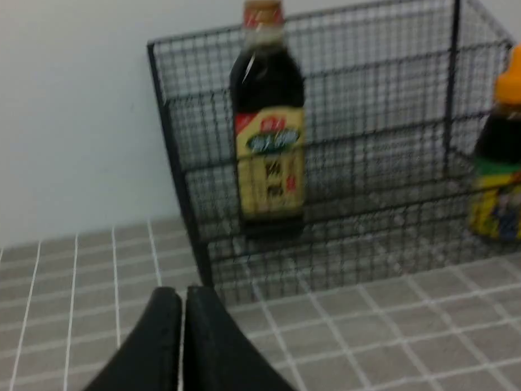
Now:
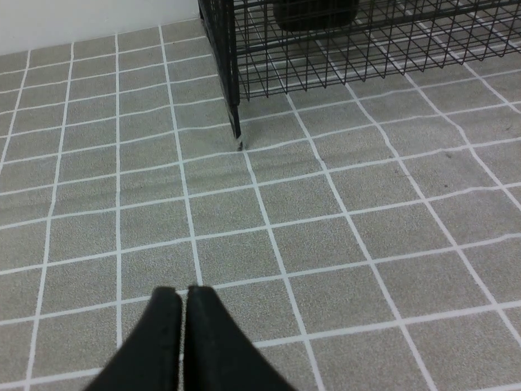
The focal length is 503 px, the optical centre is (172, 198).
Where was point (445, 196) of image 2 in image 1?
[385, 385]
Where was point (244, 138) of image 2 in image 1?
hidden
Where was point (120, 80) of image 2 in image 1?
[118, 269]
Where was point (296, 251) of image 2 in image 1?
out of view
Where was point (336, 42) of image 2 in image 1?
[294, 240]
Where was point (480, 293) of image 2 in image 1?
out of view
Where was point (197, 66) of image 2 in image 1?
[180, 257]
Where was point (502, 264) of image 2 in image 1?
out of view
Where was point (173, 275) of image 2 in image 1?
out of view
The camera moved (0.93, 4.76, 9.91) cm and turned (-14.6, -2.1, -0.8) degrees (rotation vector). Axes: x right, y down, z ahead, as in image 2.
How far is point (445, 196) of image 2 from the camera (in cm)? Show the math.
In image 1: (385, 385)
Lens distortion: small
Without the rotation = (385, 385) rotated by (14.6, 2.1, 0.8) degrees = (392, 254)
Parallax in y = 254 − 196 = 58 px
Pixels from centre = 254 − 198 = 56 px
Depth = (focal length × move down − pixels from centre × move ahead) ÷ parallax = (503 × 4.76 − 56 × 9.91) ÷ 58 = (2394.28 − 554.96) ÷ 58 = 1839.32 ÷ 58 = 31.7 cm
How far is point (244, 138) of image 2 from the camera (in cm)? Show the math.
In image 1: hidden, so can't triangulate
Depth by eye ≈ 38.7 cm
